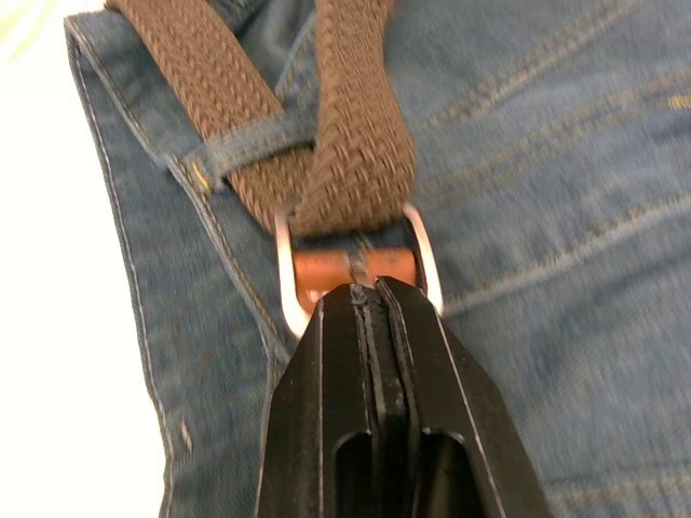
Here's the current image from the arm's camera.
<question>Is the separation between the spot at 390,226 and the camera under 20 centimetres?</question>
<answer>Yes.</answer>
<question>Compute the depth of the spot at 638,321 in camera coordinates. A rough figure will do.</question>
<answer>~10 centimetres.</answer>
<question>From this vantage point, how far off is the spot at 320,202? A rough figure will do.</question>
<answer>~10 centimetres.</answer>
